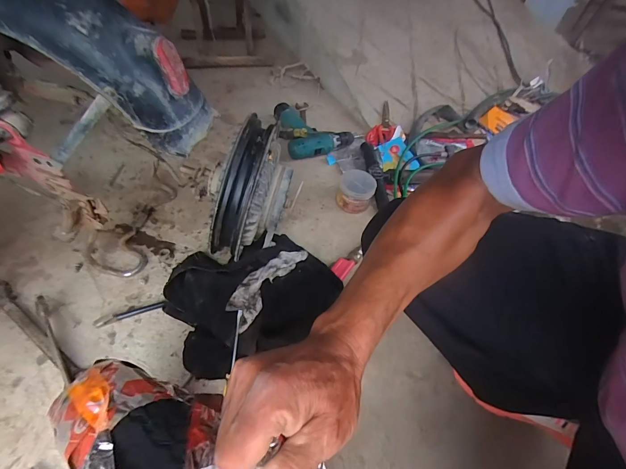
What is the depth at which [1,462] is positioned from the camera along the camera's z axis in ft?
1.531

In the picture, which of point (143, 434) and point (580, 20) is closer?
point (143, 434)

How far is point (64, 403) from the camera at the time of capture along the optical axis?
267 mm

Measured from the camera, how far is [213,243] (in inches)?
21.93

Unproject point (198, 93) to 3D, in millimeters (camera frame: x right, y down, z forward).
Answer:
(-151, -186, 444)

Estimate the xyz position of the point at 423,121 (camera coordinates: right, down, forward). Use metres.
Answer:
(0.333, -0.340, 1.014)

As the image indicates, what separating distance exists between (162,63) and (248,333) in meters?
0.391

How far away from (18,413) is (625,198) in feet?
2.527

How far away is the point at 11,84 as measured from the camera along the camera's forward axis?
60.1cm

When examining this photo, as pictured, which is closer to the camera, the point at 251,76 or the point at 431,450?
the point at 431,450

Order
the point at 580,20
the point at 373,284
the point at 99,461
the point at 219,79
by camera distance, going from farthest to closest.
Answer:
1. the point at 580,20
2. the point at 219,79
3. the point at 373,284
4. the point at 99,461

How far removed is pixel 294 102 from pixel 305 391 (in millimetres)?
986

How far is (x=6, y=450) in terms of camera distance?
0.474 m

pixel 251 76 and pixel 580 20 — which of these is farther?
pixel 580 20

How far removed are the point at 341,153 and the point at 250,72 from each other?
497 mm

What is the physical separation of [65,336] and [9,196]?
0.409 meters

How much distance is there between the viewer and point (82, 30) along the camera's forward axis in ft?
1.170

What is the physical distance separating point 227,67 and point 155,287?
825mm

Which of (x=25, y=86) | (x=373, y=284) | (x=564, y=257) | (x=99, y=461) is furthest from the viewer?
(x=25, y=86)

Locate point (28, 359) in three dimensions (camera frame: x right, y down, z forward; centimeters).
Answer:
(-46.0, 20.2, 54.4)

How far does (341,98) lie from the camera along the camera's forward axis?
1050mm

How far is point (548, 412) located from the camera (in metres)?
0.473

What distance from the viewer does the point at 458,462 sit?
0.546m
